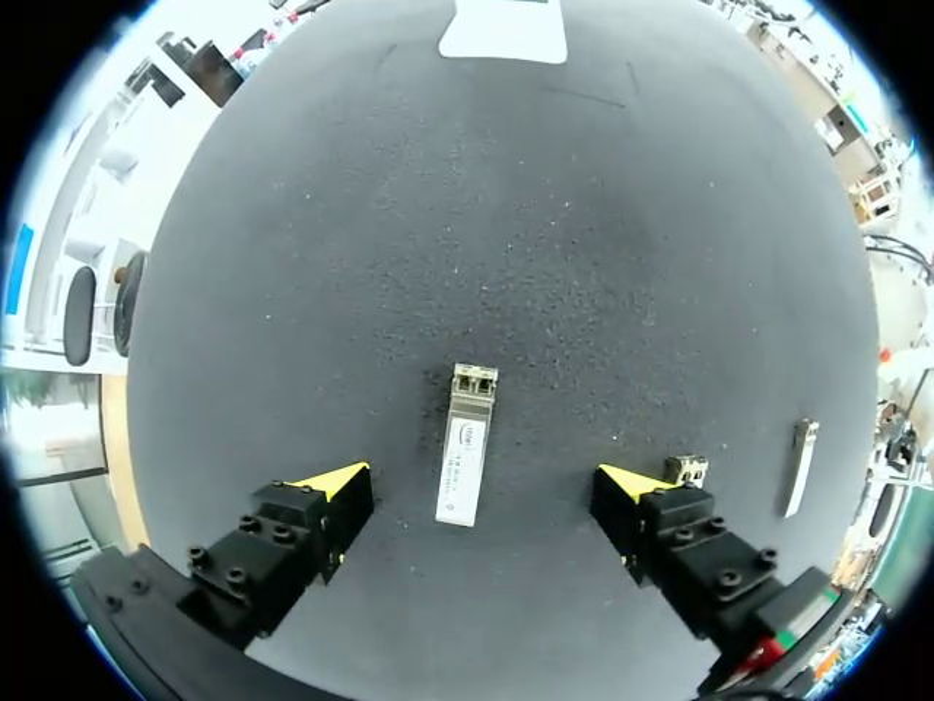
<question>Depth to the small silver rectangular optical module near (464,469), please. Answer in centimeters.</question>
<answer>9.9</answer>
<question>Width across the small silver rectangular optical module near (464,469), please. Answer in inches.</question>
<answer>0.5</answer>
